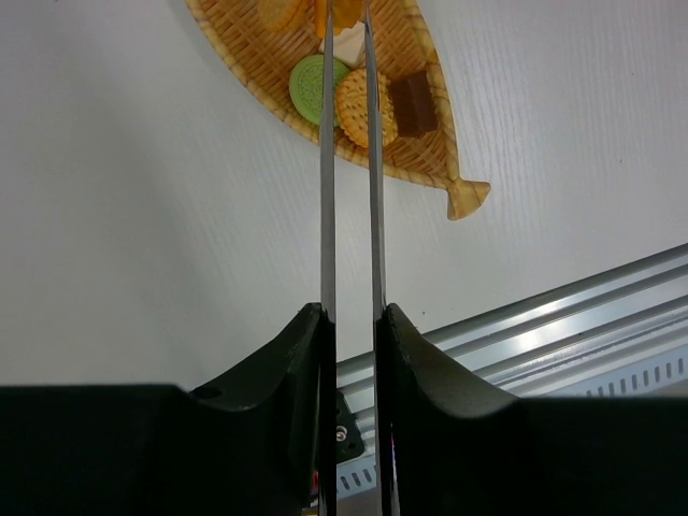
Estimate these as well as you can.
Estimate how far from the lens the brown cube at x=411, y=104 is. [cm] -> 25.7 centimeters.
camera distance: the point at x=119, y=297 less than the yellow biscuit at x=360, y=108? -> Nope.
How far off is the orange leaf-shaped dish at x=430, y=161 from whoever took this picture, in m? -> 0.265 meters.
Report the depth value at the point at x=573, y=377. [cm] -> 37.6 centimeters.
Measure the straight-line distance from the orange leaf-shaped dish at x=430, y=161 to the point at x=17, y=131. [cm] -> 26.9 centimeters.
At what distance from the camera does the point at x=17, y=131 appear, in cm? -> 27.1 centimeters.
